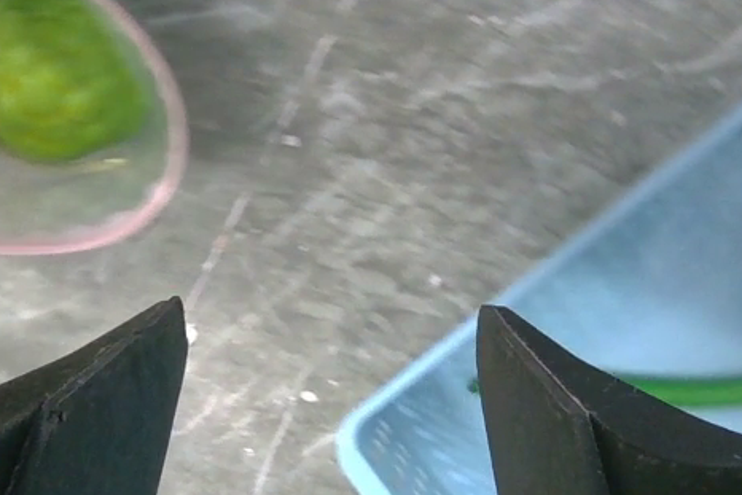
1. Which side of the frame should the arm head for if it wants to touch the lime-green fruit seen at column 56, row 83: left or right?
Left.
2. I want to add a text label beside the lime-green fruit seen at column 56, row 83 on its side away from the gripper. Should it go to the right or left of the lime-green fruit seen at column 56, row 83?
Left.
